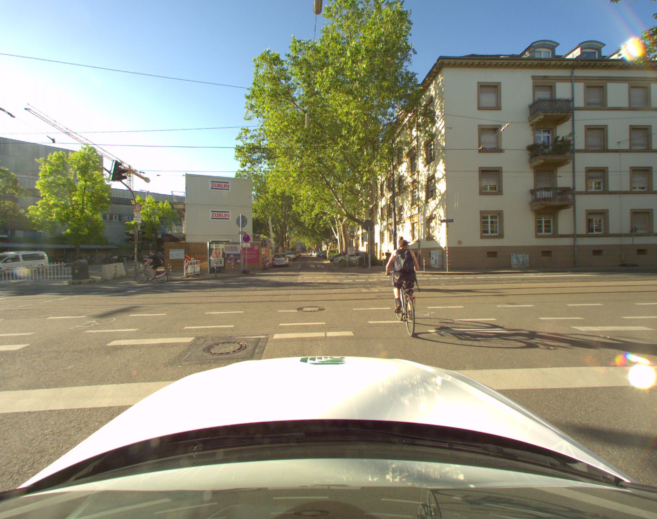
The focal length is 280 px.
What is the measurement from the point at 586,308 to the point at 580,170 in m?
20.0

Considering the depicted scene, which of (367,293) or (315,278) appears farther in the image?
(315,278)

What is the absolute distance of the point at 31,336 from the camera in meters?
5.33

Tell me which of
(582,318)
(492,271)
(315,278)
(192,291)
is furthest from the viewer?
(492,271)

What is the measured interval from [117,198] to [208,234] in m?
49.1

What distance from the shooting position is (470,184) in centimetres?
2054

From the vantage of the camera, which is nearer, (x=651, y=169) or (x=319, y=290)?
(x=319, y=290)

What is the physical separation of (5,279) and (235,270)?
624 inches

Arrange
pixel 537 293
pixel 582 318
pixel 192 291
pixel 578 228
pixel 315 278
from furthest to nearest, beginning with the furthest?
pixel 578 228 → pixel 315 278 → pixel 192 291 → pixel 537 293 → pixel 582 318

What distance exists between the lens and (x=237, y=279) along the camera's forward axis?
16820 millimetres

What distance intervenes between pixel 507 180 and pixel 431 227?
618 centimetres

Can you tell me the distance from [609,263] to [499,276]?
1289cm

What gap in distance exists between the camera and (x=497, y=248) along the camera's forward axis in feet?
68.3

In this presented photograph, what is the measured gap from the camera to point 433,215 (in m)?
22.6

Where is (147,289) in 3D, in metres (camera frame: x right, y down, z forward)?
(-8.57, 1.37, 12.68)

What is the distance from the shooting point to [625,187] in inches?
849

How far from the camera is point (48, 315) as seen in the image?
6986mm

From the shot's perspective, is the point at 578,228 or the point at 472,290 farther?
the point at 578,228

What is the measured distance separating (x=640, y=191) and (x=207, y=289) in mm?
31198

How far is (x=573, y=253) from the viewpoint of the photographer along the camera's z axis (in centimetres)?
2133

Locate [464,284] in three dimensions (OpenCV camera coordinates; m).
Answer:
(5.98, 1.07, 12.43)

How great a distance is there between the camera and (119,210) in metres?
58.2

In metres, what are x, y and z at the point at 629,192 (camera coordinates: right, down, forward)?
(22.64, -5.01, 21.55)
